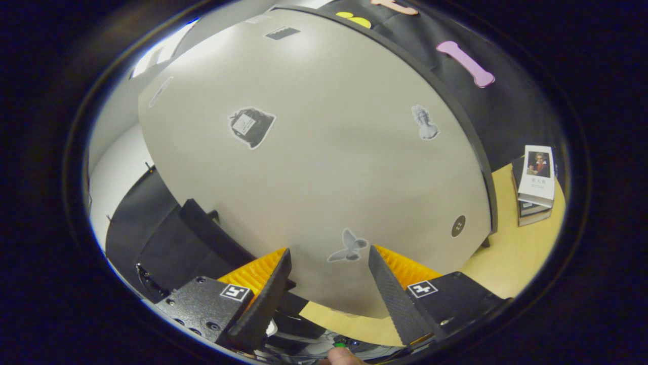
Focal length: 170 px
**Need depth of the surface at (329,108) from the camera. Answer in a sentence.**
Its depth is about 147 mm.

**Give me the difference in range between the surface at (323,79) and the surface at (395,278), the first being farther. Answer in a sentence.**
Depth difference is 61 mm.

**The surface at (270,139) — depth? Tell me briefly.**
About 144 mm.

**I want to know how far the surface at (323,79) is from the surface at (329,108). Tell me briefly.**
About 45 mm.

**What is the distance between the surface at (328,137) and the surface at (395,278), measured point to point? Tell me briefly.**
144 mm or so.

